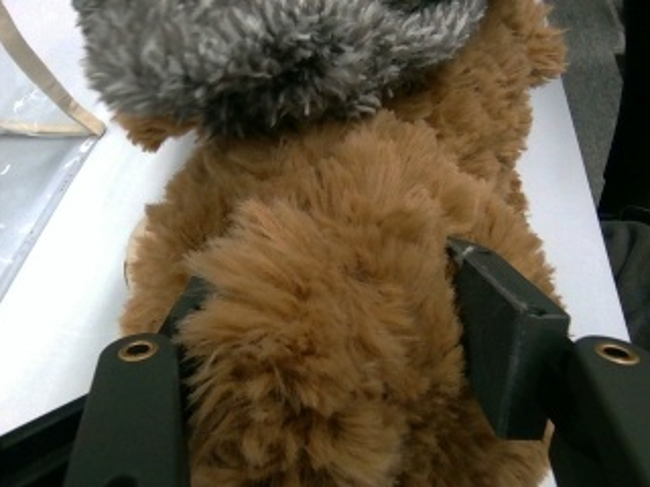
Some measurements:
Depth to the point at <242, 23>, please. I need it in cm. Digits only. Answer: 8.5
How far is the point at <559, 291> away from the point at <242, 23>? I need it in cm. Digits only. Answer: 18.6
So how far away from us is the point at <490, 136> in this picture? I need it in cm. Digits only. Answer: 13.6
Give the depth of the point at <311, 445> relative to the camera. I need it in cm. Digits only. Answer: 6.6
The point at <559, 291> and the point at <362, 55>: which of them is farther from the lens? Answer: point at <559, 291>
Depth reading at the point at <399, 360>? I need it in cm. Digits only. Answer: 7.5
